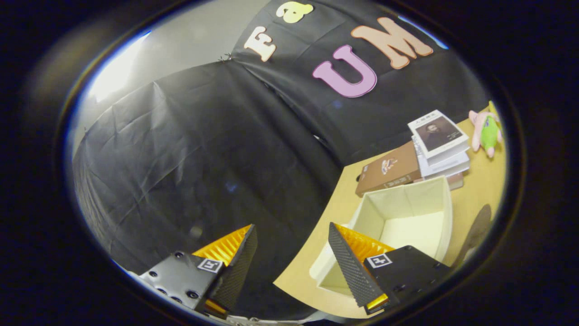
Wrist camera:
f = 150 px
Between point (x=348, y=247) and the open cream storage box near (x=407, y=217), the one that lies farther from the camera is the open cream storage box near (x=407, y=217).
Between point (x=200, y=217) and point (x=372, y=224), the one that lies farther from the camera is point (x=200, y=217).
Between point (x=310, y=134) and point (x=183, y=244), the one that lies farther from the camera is point (x=310, y=134).
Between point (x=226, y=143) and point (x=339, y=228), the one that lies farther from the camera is point (x=226, y=143).
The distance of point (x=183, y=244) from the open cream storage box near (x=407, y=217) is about 0.754 m.
